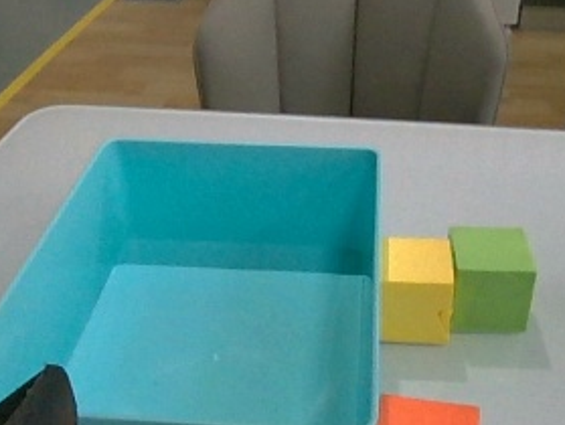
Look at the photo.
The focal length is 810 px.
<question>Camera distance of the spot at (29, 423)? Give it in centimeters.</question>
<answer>approximately 8.8 cm</answer>
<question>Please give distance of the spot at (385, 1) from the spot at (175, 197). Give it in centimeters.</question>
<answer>approximately 54.6 cm</answer>
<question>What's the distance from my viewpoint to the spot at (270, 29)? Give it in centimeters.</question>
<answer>approximately 117.0 cm</answer>
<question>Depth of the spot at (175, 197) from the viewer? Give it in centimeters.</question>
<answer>approximately 71.2 cm</answer>
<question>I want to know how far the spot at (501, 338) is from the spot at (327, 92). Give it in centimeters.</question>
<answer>approximately 65.0 cm</answer>
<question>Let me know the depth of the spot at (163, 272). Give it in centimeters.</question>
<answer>approximately 70.4 cm</answer>
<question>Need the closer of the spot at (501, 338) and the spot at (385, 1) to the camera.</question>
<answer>the spot at (501, 338)</answer>
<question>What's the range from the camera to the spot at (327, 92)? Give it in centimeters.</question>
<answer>approximately 119.9 cm</answer>
